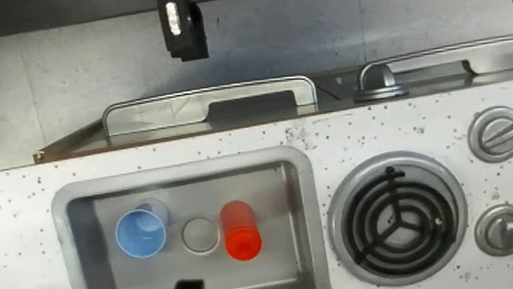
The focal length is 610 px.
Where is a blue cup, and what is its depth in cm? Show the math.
Pixel: (142, 223)
Endpoints: (131, 211), (158, 251)
Apparent size = sqrt((158 - 131)^2 + (251 - 211)^2) = 48 px
Actual size ≈ 4.8 cm
Distance = focal length * actual size / apparent size = 610 * 4.8 / 48 = 61.0 cm
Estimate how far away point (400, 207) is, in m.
0.573
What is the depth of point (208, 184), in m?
0.644
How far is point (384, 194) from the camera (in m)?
0.569
